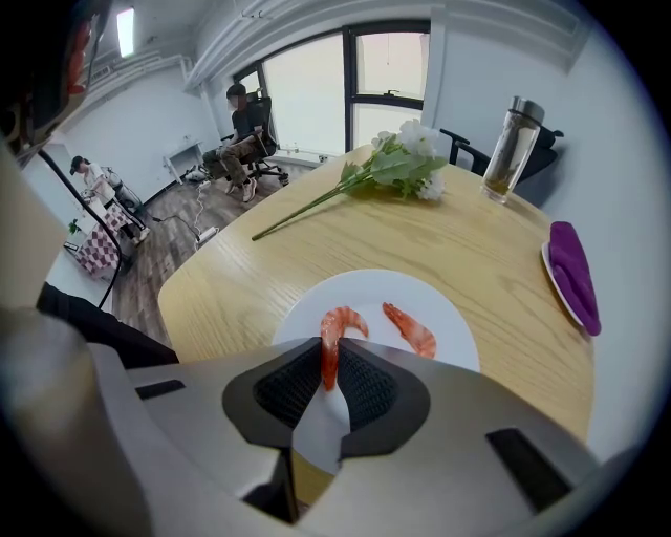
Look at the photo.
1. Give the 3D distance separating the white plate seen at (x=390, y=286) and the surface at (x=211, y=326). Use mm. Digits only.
174
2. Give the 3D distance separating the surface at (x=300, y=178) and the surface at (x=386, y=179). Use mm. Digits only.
174
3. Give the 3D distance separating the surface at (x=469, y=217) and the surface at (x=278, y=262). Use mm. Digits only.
277
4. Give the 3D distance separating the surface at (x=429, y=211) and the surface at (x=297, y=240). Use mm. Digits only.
190
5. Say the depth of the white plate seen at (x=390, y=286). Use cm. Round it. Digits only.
13
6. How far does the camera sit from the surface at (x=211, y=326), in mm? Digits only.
129
